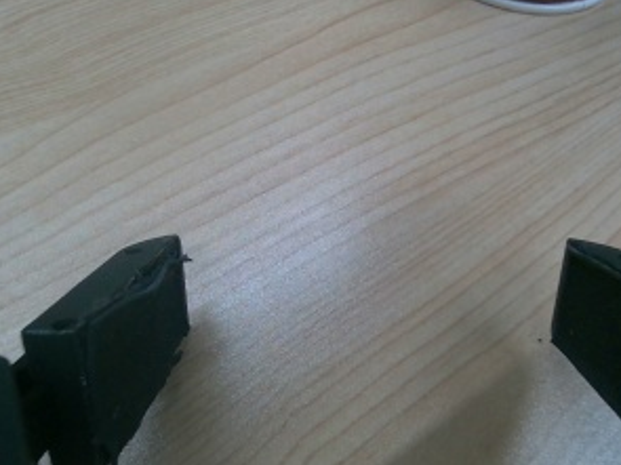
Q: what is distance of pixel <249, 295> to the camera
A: Roughly 11.0 cm from the viewpoint.
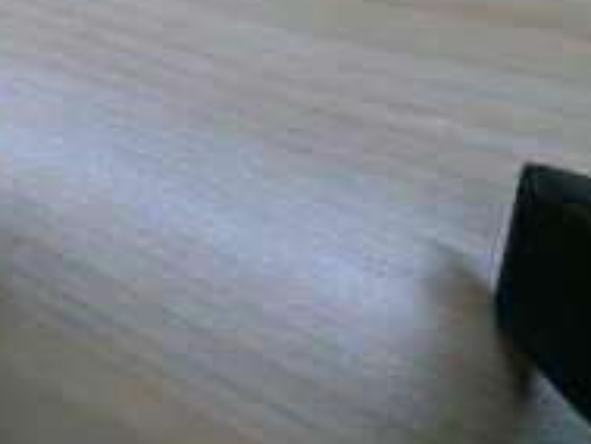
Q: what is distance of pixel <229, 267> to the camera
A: Roughly 10.5 cm from the viewpoint.
